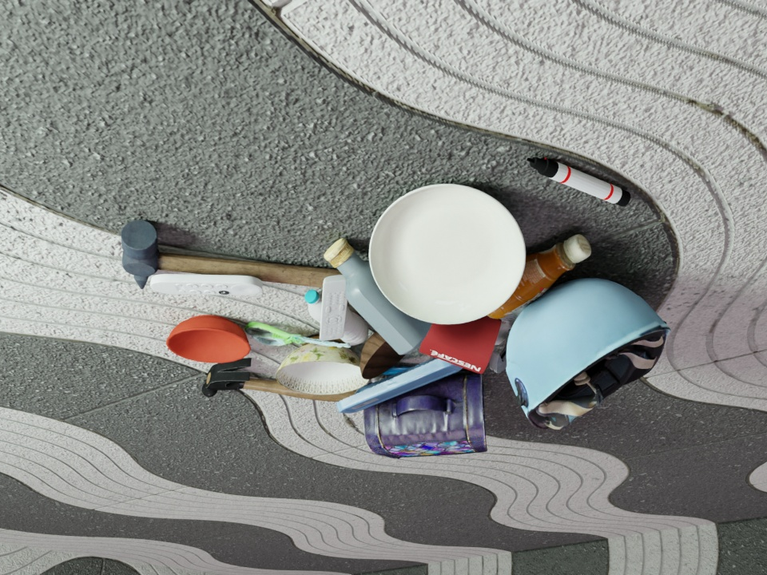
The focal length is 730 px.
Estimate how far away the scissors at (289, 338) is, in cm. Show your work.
Opposite edges: (248, 322), (350, 347)
Real span across the line of sight ≈ 15.6 cm
Apparent span = √((350 - 248)² + (347 - 322)²) = 105 px
Depth = focal length × real span / apparent span = 730 × 15.6 / 105 = 108.5 cm
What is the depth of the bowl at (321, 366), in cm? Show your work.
Opposite edges: (276, 370), (368, 381)
Real span across the line of sight ≈ 14.6 cm
Apparent span = √((368 - 276)² + (381 - 370)²) = 93 px
Depth = focal length × real span / apparent span = 730 × 14.6 / 93 = 114.6 cm
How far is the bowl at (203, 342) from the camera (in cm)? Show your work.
Opposite edges: (166, 339), (249, 344)
Real span across the line of sight ≈ 12.5 cm
Apparent span = √((249 - 166)² + (344 - 339)²) = 83 px
Depth = focal length × real span / apparent span = 730 × 12.5 / 83 = 109.9 cm
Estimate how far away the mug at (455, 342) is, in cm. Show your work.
Opposite edges: (429, 328), (494, 349)
Real span across the line of sight ≈ 9.8 cm
Apparent span = √((494 - 429)² + (349 - 328)²) = 68 px
Depth = focal length × real span / apparent span = 730 × 9.8 / 68 = 105.2 cm
